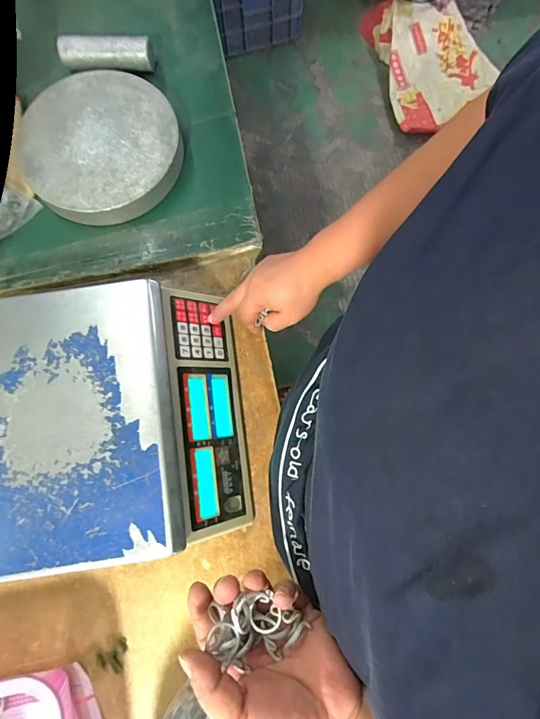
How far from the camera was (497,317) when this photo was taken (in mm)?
116

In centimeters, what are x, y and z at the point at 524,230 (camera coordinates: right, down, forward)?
(7.6, -3.8, 11.6)

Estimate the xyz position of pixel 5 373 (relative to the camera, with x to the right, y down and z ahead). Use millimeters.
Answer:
(-269, 14, 398)

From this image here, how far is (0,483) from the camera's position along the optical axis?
0.379m

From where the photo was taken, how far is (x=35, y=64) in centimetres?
56.9

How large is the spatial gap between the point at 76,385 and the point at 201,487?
0.553ft

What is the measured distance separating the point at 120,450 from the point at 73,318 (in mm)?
147

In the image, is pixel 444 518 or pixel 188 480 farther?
pixel 188 480

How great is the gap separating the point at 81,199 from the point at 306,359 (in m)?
0.860

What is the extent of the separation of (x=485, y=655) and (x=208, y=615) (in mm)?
212

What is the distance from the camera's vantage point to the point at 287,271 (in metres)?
0.398

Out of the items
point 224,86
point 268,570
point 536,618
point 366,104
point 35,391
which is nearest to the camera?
point 536,618

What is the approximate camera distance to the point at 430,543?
126mm

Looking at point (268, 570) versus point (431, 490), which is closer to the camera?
point (431, 490)

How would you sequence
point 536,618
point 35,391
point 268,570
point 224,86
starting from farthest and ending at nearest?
point 224,86 > point 268,570 > point 35,391 > point 536,618

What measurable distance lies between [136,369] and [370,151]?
131.2cm

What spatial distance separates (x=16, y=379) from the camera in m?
0.397

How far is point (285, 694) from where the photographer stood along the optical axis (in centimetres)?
23.1

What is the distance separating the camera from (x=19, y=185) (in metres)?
0.519

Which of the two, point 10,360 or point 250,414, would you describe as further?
point 250,414

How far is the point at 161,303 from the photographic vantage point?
42.9 centimetres

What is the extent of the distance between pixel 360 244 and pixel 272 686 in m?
0.338

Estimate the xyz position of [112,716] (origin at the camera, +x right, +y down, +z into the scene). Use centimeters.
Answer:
(-17.3, 39.2, 42.8)
